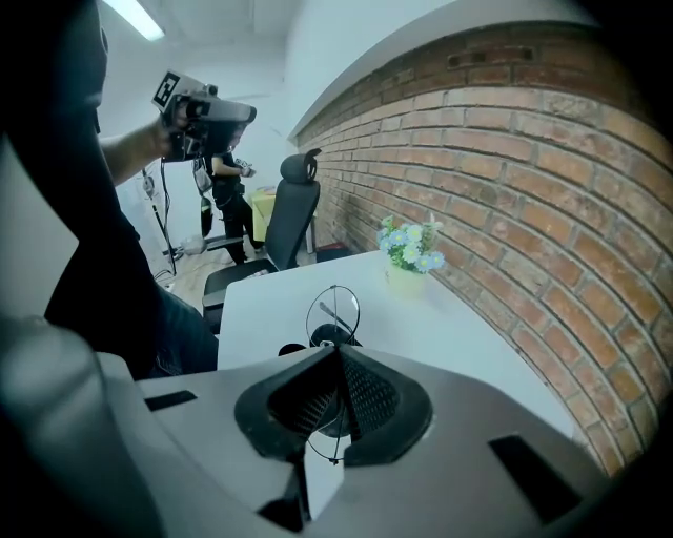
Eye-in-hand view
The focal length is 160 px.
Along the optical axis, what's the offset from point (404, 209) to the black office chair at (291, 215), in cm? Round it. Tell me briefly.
Around 21 cm deeper.
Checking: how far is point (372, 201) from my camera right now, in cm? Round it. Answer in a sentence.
The camera is 69 cm from point (372, 201).
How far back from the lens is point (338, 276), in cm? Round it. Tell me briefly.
Roughly 46 cm from the viewpoint.
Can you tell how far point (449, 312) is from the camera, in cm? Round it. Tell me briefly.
Somewhere near 35 cm.
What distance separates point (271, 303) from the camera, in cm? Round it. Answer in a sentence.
The camera is 37 cm from point (271, 303).
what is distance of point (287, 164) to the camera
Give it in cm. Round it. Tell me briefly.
Maybe 74 cm.
